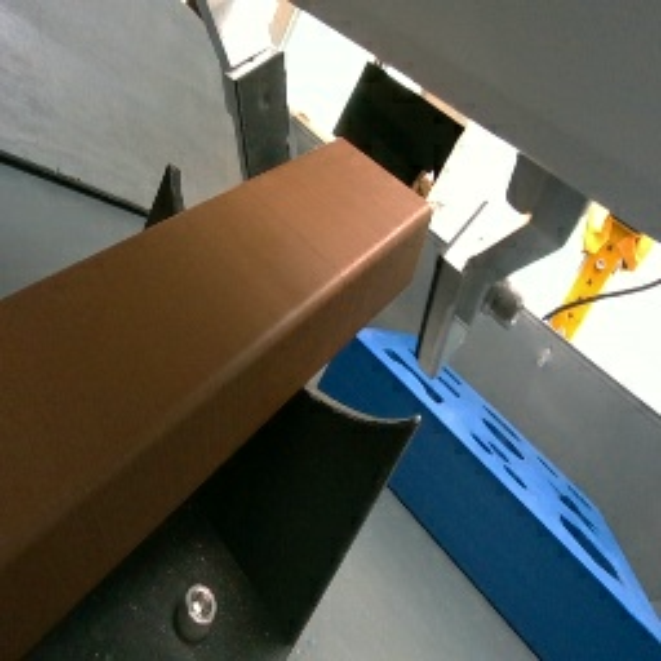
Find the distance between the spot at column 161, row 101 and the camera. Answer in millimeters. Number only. 387
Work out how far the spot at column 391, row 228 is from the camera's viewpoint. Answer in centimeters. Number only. 13.4
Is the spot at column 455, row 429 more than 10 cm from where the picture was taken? yes
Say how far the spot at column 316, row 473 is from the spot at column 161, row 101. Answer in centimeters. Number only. 36.5
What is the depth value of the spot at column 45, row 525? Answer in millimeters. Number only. 67
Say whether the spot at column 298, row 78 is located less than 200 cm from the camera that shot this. no
